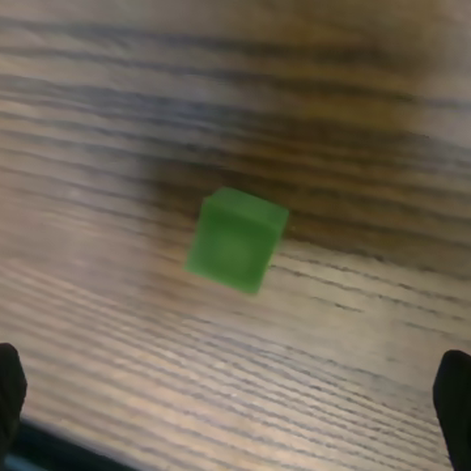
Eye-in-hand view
What is the depth gap between the gripper fingertips and the small green cube, along the approach direction only (centimetres)? Digits only. 4.5
How much should the hand move in the plane normal to the approach direction to point right at the small green cube (centimetres)? Digits only. Positive means right and up. [0.3, 1.0]
